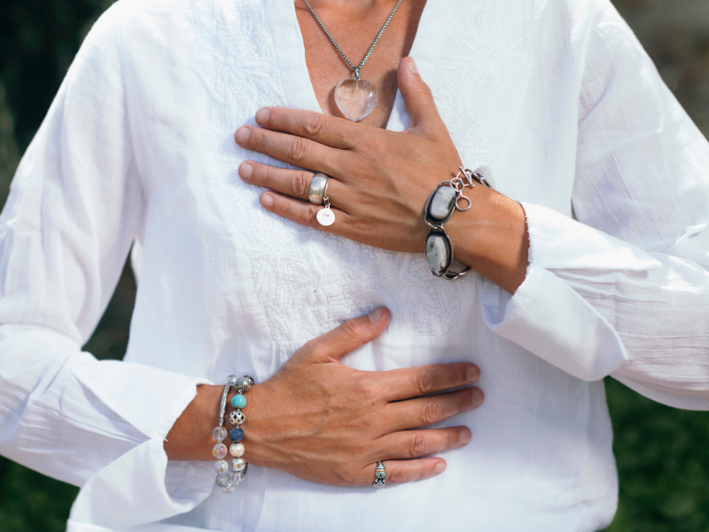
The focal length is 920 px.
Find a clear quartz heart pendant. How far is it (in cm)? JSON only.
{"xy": [356, 97], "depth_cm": 65.8}
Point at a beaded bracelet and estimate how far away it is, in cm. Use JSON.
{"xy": [232, 434], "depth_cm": 62.9}
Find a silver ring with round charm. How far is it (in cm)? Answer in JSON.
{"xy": [321, 199], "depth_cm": 62.8}
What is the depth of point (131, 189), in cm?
70.5
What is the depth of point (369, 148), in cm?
62.6
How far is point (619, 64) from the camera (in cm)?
65.9
